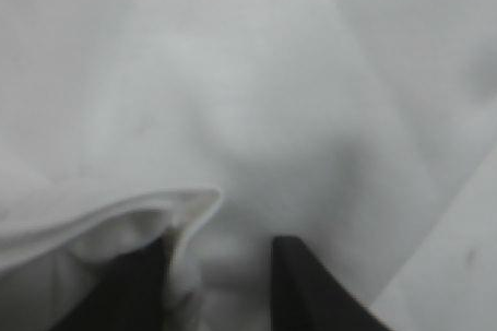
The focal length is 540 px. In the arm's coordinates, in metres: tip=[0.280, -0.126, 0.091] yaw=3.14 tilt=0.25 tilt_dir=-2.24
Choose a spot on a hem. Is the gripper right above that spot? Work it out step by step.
Hem: at (189, 199)
Spot straight below the gripper: (215, 255)
Offset right in the picture ≈ -0.006 m
Offset up in the picture ≈ 0.014 m
Picture right, in the arm's axes = (cos(yaw), sin(yaw)) = (cos(3.14), sin(3.14)) = (-1.000, 0.002)
Picture up, in the arm's axes = (-sin(yaw), cos(yaw)) = (-0.002, -1.000)
Move = offset right * picture right + offset up * picture up = -0.006 * (-1.000, 0.002) + 0.014 * (-0.002, -1.000) = (0.006, -0.014) m
Target = tip + move = (0.280, -0.126) + (0.006, -0.014) = (0.286, -0.140) m
Length of the move = sqrt(0.006^2 + (-0.014)^2) = 0.015 m
Lined up (within 0.02 m)? 0.015 < 0.02, so yes
